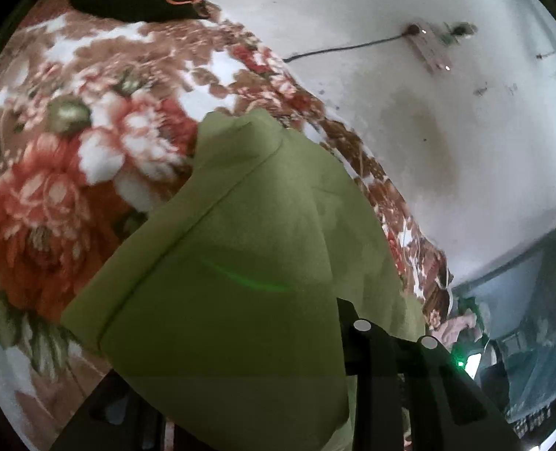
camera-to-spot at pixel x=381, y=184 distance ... 25 inches
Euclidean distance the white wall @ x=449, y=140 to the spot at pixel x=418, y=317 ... 22 inches
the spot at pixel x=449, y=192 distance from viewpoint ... 26 inches
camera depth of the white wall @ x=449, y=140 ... 22 inches
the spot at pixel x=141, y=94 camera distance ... 8 inches
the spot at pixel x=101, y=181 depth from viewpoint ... 6 inches
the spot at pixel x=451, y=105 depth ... 19 inches
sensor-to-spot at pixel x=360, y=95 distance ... 22 inches
